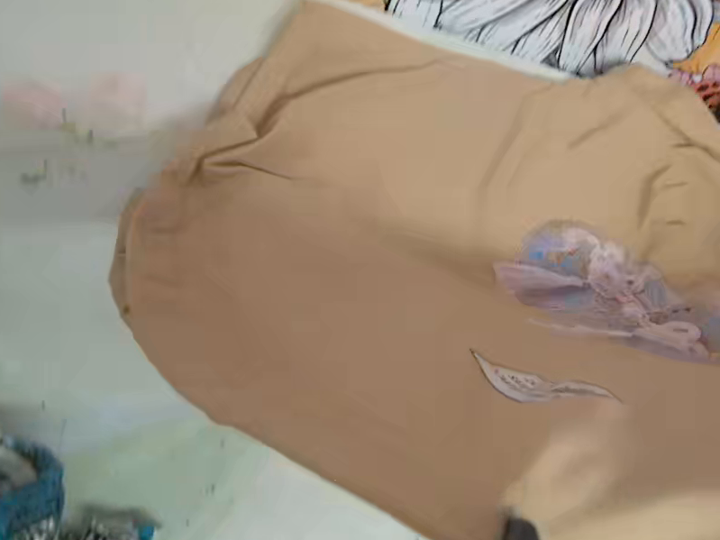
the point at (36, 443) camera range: 26.5 cm
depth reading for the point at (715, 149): 46.8 cm
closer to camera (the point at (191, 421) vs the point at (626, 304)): The point at (191, 421)
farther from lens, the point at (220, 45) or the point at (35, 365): The point at (220, 45)
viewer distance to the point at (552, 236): 38.8 cm
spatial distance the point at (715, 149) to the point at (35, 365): 48.7 cm
